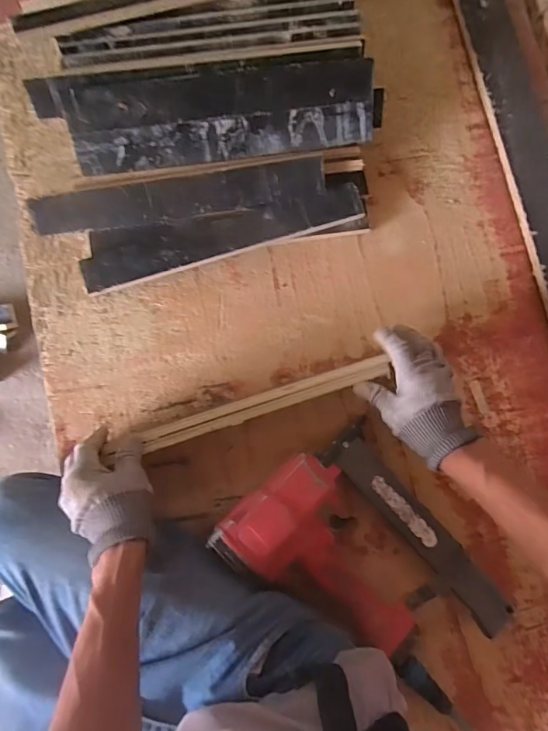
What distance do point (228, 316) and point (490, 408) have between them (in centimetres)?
37.8

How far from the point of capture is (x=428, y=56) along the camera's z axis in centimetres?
66.5

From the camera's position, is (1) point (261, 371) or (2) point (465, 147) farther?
(2) point (465, 147)

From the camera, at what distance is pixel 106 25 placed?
54.0cm

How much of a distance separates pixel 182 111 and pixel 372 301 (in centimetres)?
34.0

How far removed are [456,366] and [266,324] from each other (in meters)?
0.27

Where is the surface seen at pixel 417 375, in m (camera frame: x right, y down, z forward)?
(0.159, 0.012, 0.482)

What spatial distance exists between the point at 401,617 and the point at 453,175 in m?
0.60

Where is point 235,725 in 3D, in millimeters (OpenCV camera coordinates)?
(-33, 308, 373)

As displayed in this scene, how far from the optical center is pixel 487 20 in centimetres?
65.6

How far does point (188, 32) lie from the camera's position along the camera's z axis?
54.7 centimetres

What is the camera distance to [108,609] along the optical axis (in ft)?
1.21

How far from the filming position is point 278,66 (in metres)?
0.53

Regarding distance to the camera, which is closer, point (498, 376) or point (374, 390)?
point (374, 390)

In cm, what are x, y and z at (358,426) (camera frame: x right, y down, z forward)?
(10.6, 7.6, 54.4)

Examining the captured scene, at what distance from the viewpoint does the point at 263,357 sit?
0.58 metres

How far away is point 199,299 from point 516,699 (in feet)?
2.18

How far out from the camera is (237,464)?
0.56 meters

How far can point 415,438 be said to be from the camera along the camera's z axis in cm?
47.6

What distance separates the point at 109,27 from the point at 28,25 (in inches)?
3.57
